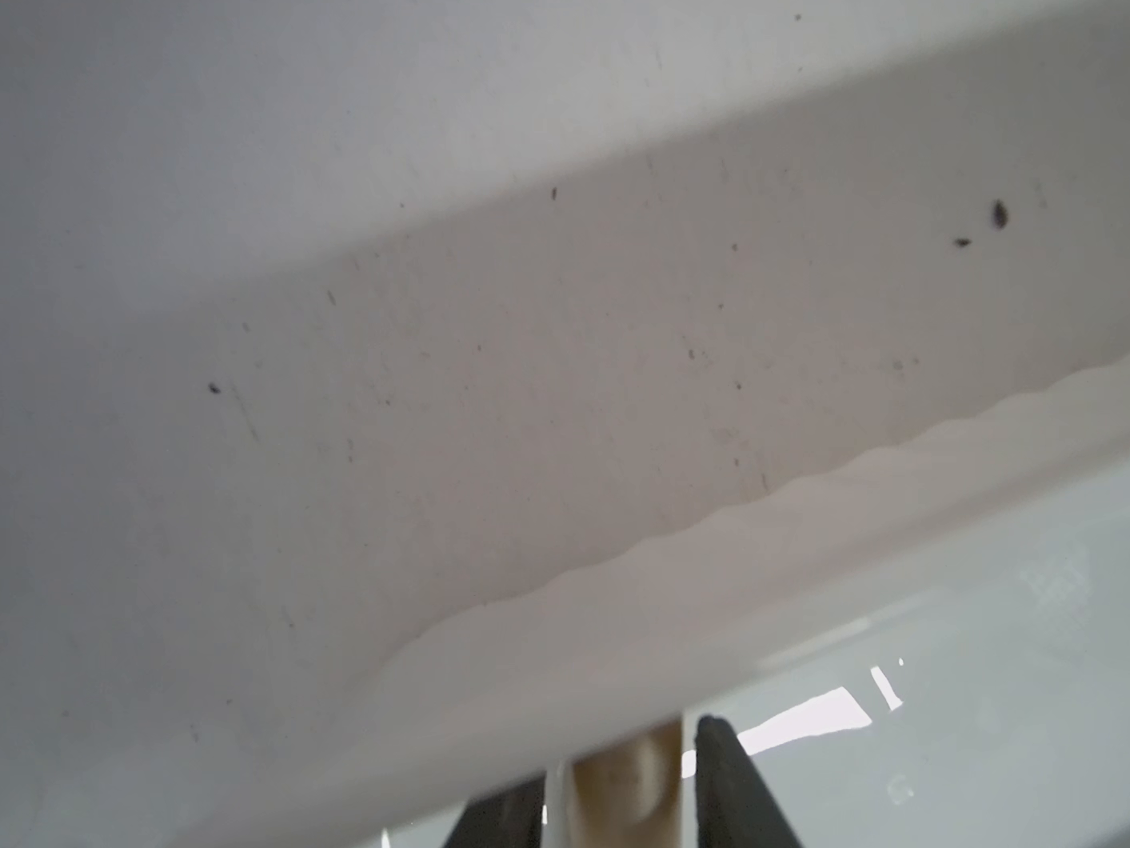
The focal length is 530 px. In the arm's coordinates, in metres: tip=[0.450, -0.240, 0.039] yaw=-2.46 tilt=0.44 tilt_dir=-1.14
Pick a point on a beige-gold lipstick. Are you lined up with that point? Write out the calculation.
Beige-gold lipstick: at (626, 794)
Going straight down, the gripper lands at: (596, 734)
Gap right in the image ≈ 0.004 m
Gap up in the image ≈ -0.006 m
Image right, in the arm's axes = (cos(yaw), sin(yaw)) = (cos(-2.46), sin(-2.46)) = (-0.777, -0.630)
Image up, in the arm's axes = (-sin(yaw), cos(yaw)) = (0.630, -0.777)
Move = gap right * image right + gap up * image up = 0.004 * (-0.777, -0.630) + (-0.006) * (0.630, -0.777) = (-0.007, 0.002) m
Target = tip + move = (0.450, -0.240) + (-0.007, 0.002) = (0.443, -0.238) m
Distance to move = sqrt((-0.007)^2 + 0.002^2) = 0.007 m
Lined up (within 0.02 m)? 0.007 < 0.02, so yes
